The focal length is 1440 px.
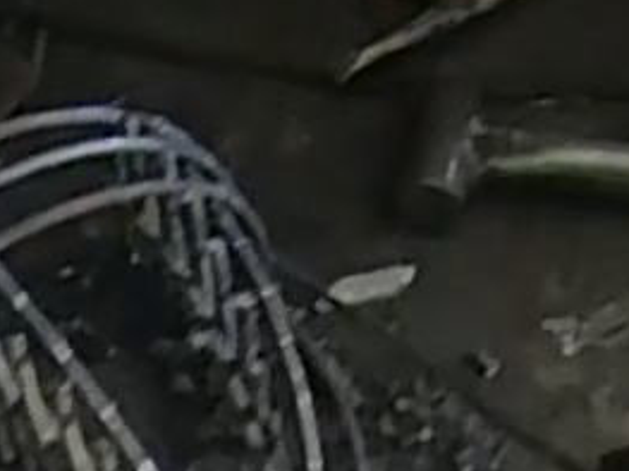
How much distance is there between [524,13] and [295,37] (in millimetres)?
104

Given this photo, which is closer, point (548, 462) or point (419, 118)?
point (548, 462)

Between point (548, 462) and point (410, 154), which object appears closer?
point (548, 462)

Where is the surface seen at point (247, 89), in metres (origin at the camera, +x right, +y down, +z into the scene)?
(-0.030, -0.065, 0.645)

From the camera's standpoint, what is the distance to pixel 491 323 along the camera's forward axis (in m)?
0.574

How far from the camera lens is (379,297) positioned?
56.3cm

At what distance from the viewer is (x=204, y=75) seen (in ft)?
2.132

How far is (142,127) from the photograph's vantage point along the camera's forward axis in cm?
50.0

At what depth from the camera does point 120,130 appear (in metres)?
0.487

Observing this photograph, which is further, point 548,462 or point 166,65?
point 166,65

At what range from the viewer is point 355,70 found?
63.5 cm

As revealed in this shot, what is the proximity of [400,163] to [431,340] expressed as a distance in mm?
74

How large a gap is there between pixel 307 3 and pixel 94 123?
0.712ft

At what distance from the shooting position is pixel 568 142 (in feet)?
1.995

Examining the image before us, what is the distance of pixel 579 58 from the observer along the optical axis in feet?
2.163

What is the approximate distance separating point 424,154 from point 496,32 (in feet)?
0.310

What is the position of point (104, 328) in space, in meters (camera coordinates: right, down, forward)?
(-0.083, 0.037, 0.561)

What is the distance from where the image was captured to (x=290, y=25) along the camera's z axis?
2.195 feet

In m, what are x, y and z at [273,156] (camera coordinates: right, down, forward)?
(-0.018, -0.034, 0.629)

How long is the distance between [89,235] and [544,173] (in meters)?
0.185

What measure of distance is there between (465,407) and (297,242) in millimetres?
103
